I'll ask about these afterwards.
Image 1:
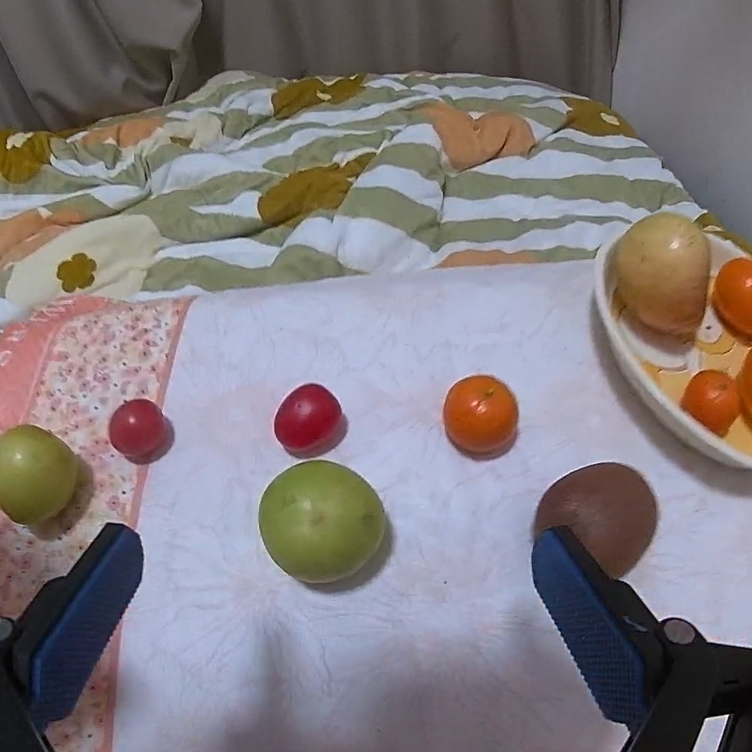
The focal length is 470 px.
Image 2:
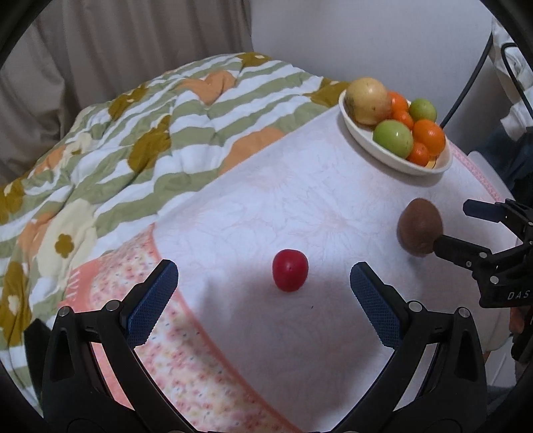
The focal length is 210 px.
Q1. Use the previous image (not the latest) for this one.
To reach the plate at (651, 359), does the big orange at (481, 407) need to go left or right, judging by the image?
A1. right

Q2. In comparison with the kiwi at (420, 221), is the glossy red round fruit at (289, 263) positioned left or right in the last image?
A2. left

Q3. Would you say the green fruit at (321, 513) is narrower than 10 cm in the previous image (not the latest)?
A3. yes

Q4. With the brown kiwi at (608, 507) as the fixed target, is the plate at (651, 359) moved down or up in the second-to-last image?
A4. down

